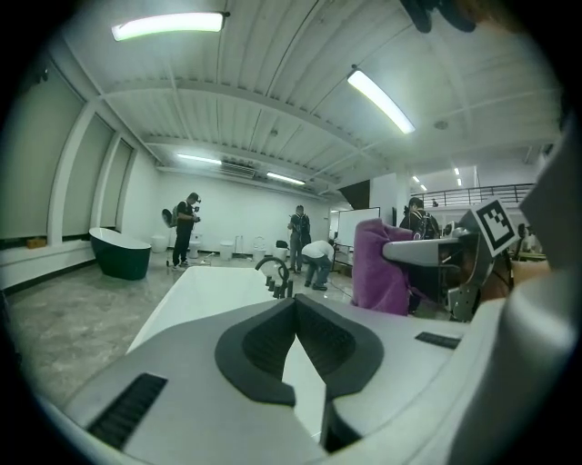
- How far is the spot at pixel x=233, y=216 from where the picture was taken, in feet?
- It's about 14.1 feet away.
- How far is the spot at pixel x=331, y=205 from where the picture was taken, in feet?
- It's about 18.6 feet away.
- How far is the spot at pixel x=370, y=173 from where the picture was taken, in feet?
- It's about 10.0 feet away.
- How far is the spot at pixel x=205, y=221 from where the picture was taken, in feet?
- It's about 12.8 feet away.
